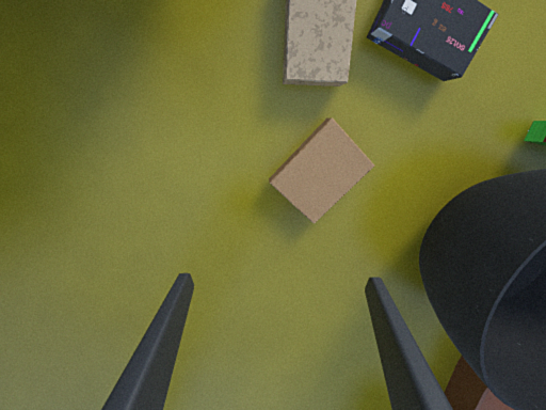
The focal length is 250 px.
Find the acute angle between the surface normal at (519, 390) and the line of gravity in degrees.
roughly 87 deg
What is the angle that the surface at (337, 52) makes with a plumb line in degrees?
roughly 90 deg
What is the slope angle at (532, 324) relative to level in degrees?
roughly 72 deg
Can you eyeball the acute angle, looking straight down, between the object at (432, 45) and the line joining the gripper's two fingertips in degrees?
roughly 23 deg
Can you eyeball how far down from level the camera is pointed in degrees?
roughly 72 deg
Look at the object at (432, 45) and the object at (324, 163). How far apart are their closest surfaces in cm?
roughly 5.9 centimeters
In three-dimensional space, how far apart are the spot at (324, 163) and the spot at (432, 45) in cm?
roughly 10.2 centimeters
